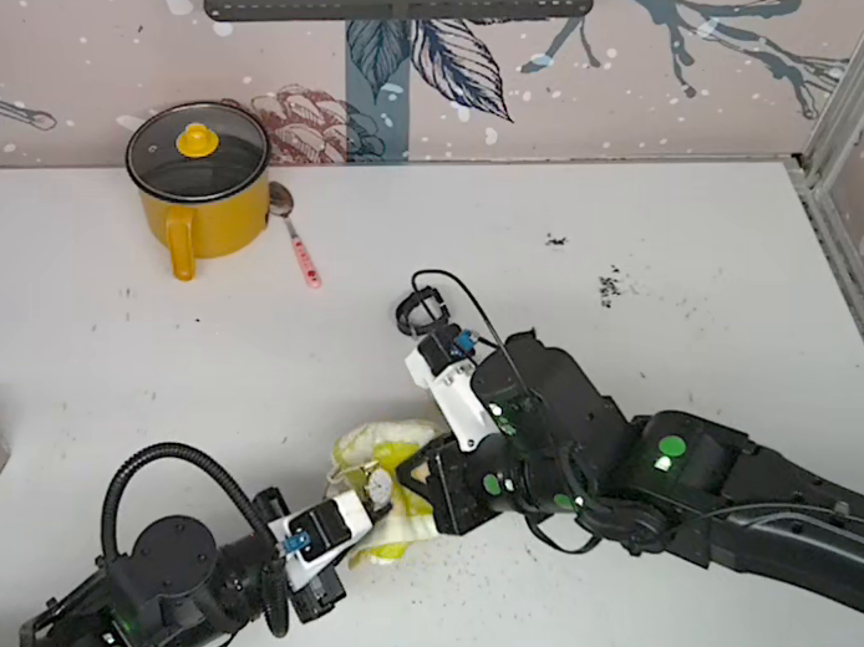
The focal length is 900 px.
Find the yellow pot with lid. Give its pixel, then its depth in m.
(201, 186), 1.050 m
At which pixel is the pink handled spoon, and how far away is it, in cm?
(281, 198), 118.5 cm
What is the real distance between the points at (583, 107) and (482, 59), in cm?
16.1
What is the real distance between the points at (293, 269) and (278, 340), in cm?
9.5
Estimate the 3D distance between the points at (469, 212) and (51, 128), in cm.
57.5
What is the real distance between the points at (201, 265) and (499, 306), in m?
0.365
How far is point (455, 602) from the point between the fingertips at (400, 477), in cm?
18.7
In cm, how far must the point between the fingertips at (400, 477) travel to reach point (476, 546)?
18.9
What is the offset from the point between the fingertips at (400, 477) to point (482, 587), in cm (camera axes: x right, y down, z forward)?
8.7, 13.6, 11.2
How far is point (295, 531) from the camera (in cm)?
62.3
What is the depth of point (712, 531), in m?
0.522
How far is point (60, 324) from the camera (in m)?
1.086
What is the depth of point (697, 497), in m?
0.528
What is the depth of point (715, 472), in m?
0.534
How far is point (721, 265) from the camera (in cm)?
113.0
